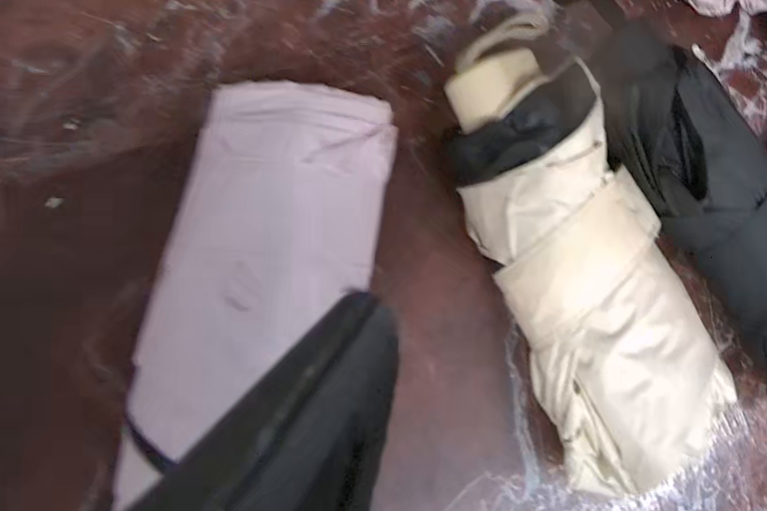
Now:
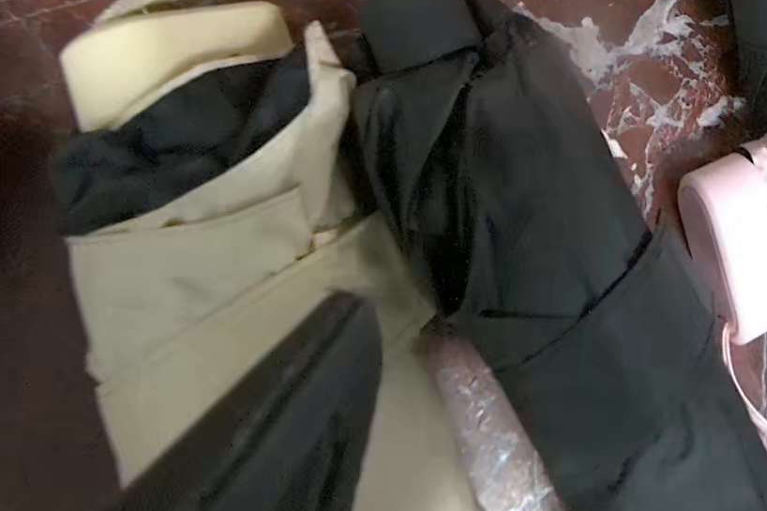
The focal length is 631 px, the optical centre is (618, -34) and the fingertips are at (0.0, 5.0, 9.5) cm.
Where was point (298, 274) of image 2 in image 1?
[603, 195]
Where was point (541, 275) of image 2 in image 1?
[730, 186]
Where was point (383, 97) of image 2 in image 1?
[634, 91]
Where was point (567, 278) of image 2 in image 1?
[745, 188]
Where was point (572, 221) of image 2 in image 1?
[741, 156]
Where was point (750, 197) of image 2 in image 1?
out of view
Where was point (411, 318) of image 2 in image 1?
[652, 222]
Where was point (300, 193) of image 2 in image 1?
[601, 148]
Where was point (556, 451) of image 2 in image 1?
[746, 288]
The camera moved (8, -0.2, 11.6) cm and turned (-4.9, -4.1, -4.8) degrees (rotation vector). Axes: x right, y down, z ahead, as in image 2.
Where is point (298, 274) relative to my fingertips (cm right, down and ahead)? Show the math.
Same point in image 1: (603, 195)
Lens distortion: small
Corrected for the turn = (603, 195) rotated by (4.9, 4.1, 4.8) degrees = (632, 136)
Shift in x = 632 − 298 = 334 px
Pixels from centre = 632 − 618 = 14 px
Depth = (focal length × move right − pixels from centre × move ahead) / shift = (631 × 8 − 14 × 11.6) / 334 = (5048 − 162.4) / 334 = 4885.6 / 334 = 14.6 cm
Right of the camera ≈ -7.4 cm
Down from the camera ≈ 6.7 cm
Offset = (right, down, depth) − fingertips = (-7.4, 6.7, 14.6) − (0.0, 5.0, 9.5) = (-7.4, 1.7, 5.1) cm
If I closed now, would that point be between the fingertips? no
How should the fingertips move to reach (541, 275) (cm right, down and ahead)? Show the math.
Same point in image 1: (730, 186)
Lens distortion: small
Corrected for the turn = (730, 186) rotated by (4.9, 4.1, 4.8) degrees = (757, 140)
Shift in x = 757 − 541 = 216 px
Pixels from centre = 757 − 618 = 139 px
Depth = (focal length × move right − pixels from centre × move ahead) / shift = (631 × 8 − 139 × 11.6) / 216 = (5048 − 1612.4) / 216 = 3435.6 / 216 = 15.9 cm
Right of the camera ≈ -1.9 cm
Down from the camera ≈ 7.3 cm
Offset = (right, down, depth) − fingertips = (-1.9, 7.3, 15.9) − (0.0, 5.0, 9.5) = (-1.9, 2.3, 6.4) cm
If I closed now, would that point be between the fingertips? no
